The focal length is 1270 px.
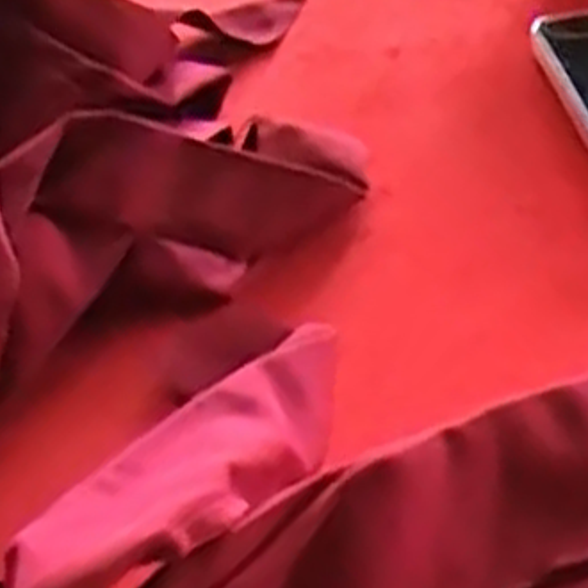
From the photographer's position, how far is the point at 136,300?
1.406 ft

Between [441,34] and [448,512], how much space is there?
33.3 centimetres

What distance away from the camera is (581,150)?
475 mm

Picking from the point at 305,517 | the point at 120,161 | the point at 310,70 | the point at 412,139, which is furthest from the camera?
the point at 310,70

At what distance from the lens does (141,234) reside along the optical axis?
1.436ft

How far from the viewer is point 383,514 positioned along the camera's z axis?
292mm

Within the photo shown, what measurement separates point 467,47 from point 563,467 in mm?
300

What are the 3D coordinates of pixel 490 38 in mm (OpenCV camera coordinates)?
(89, -115, 568)

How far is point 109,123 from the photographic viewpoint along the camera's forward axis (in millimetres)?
439

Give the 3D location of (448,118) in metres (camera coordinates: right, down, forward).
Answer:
(0.063, -0.071, 0.514)

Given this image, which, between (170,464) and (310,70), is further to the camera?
(310,70)

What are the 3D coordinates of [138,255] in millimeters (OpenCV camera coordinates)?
(-53, -13, 434)

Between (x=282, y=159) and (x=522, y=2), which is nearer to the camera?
(x=282, y=159)

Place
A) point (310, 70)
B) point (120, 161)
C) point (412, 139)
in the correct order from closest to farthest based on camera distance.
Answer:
point (120, 161), point (412, 139), point (310, 70)

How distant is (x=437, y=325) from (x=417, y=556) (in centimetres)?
15.5

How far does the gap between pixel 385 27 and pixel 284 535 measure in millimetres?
363

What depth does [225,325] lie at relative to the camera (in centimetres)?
43.1

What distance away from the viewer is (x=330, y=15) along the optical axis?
0.600m

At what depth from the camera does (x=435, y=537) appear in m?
0.293

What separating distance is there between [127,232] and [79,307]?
3.1cm

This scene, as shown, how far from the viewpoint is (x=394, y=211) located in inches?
18.54

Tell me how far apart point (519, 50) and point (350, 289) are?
17.0cm

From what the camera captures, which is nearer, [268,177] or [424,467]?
[424,467]
